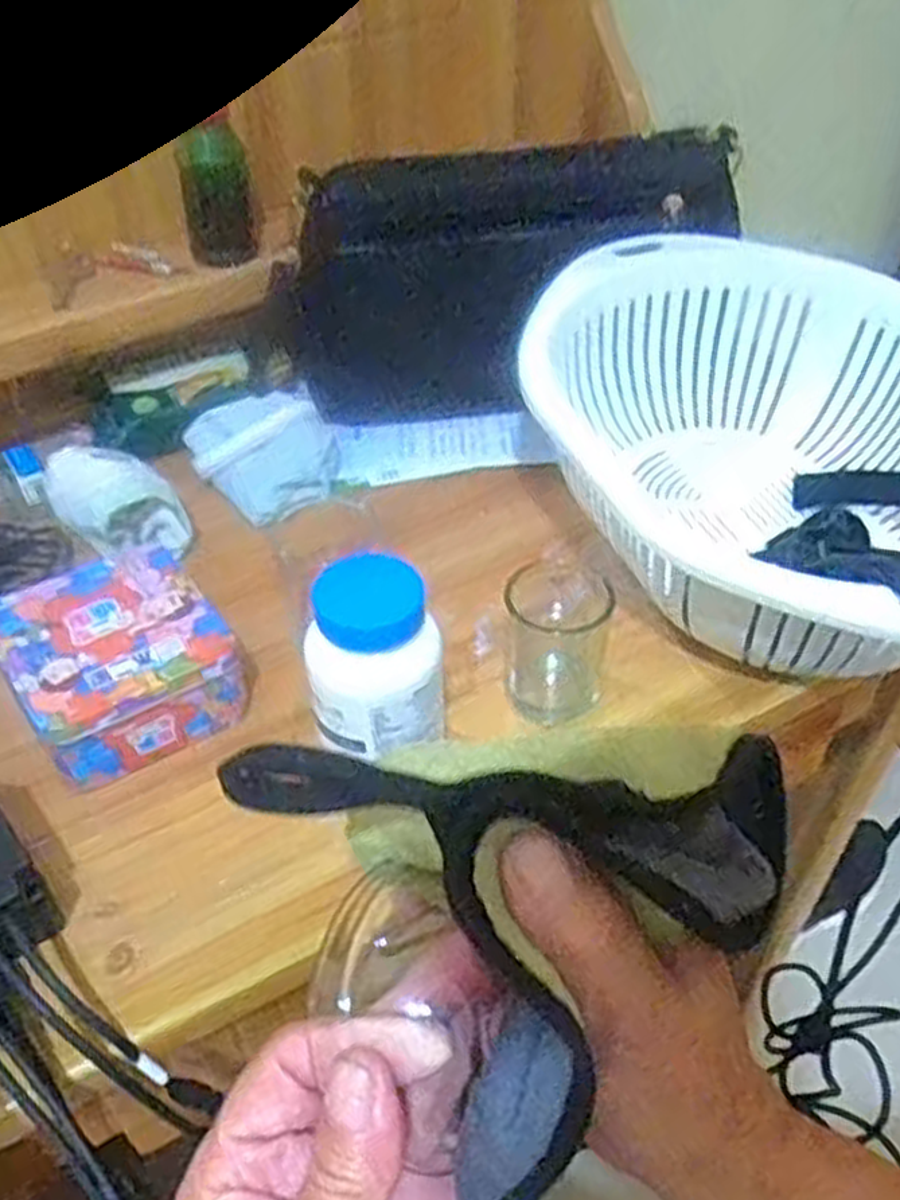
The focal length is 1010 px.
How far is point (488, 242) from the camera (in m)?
0.62
